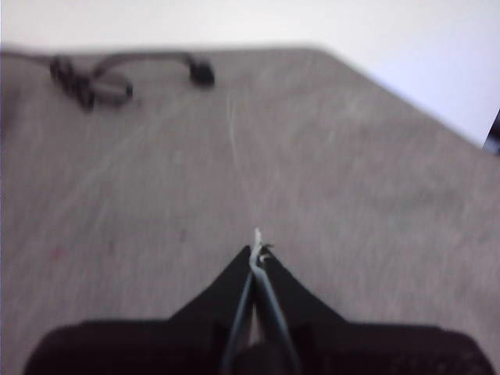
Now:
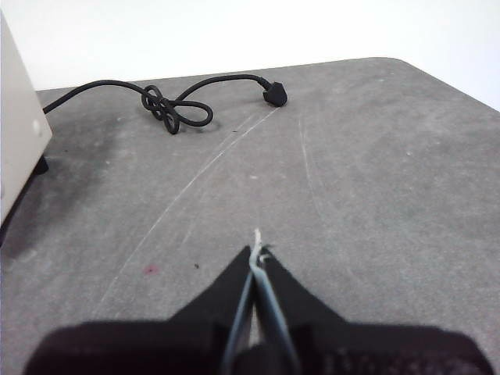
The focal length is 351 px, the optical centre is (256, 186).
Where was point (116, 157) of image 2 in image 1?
[18, 131]
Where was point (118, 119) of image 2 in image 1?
[21, 89]
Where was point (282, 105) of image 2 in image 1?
[209, 87]
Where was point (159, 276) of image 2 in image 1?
[66, 260]
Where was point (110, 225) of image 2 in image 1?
[7, 206]
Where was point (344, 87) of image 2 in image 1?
[272, 73]
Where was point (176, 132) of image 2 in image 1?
[90, 107]
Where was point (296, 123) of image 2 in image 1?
[224, 105]
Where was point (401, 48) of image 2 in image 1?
[325, 40]
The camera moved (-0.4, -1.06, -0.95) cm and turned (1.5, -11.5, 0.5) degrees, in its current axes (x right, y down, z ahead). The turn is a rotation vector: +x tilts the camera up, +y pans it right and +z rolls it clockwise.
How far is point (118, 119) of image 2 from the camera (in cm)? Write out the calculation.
In image 1: (21, 89)
Lens distortion: small
With the camera's turn undone = (21, 89) rotated by (-1.5, 11.5, -0.5) degrees = (112, 110)
Disparity in y = 110 - 119 = -9 px, too small to triangulate
Estimated depth ~ 53.4 cm
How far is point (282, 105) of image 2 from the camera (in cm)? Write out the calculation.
In image 1: (209, 87)
Lens distortion: small
With the camera's turn undone = (209, 87) rotated by (-1.5, 11.5, -0.5) degrees = (279, 98)
Disparity in y = 98 - 105 = -7 px, too small to triangulate
Estimated depth ~ 55.1 cm
